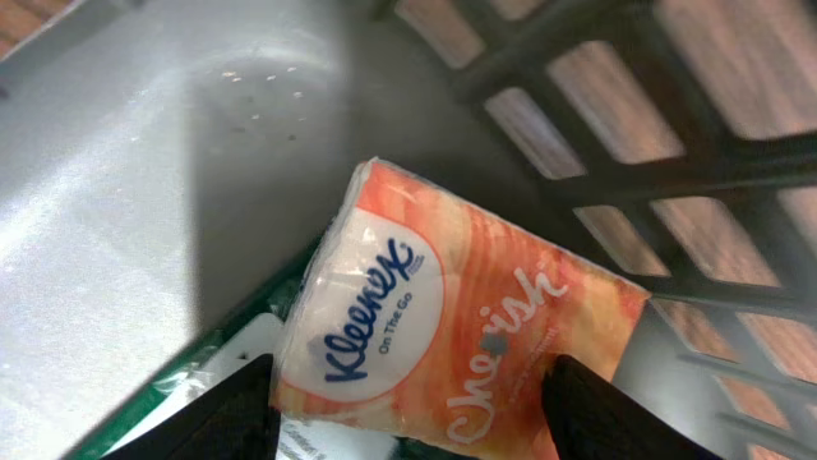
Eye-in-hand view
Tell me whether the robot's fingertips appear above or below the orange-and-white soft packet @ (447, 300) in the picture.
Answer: below
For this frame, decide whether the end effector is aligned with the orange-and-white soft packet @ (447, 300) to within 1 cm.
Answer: no
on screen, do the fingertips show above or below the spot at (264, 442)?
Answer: above
